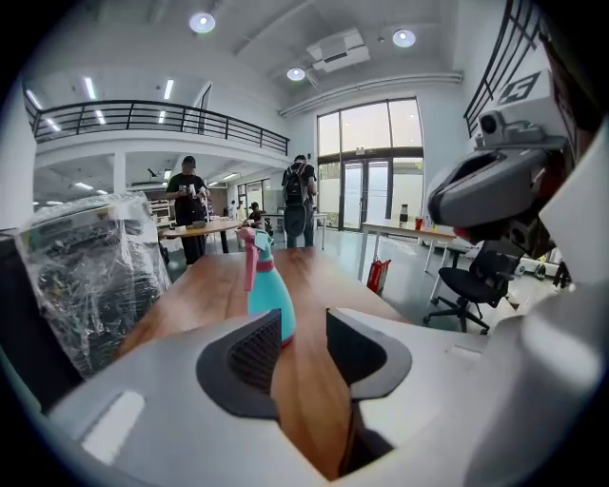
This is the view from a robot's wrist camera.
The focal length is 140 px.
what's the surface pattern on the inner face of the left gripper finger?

a fine textured grid

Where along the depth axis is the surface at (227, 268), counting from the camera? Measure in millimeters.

Around 489 millimeters.

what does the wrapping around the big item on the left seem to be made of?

It looks like clear plastic film.

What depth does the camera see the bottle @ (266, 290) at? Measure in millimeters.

Around 194 millimeters.

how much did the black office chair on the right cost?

I can't tell the chair's price from a photo.

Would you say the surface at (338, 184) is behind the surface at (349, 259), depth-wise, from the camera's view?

Yes.

